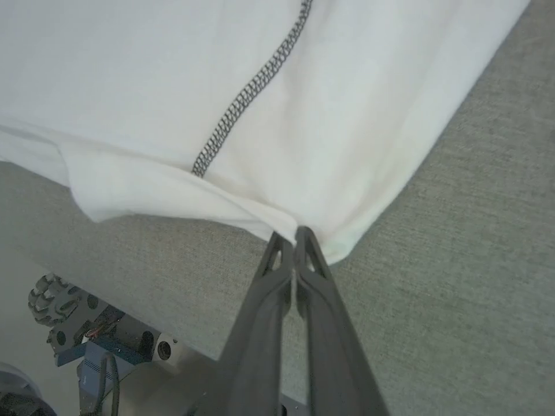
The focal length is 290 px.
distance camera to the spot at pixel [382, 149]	4 inches
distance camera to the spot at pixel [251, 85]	5 inches
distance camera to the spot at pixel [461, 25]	4 inches
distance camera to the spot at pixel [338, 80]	4 inches
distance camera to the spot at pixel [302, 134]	4 inches
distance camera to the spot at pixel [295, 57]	4 inches
